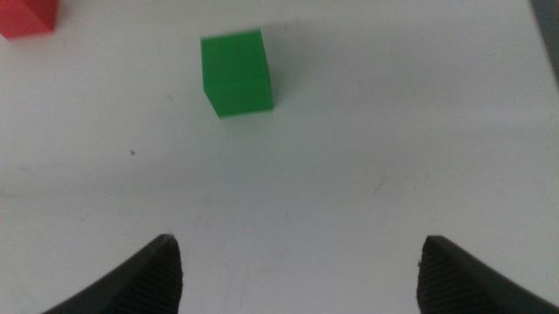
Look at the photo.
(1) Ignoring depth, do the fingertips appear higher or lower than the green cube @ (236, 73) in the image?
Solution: The fingertips are lower in the image.
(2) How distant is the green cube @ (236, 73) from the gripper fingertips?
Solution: Straight-line range from the fingertips to the green cube @ (236, 73): 22.7cm.
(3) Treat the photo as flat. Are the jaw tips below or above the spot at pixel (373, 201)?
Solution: In the photo, the jaw tips are below the spot at pixel (373, 201).
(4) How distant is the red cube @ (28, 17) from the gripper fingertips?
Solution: Straight-line range from the fingertips to the red cube @ (28, 17): 40.2cm.
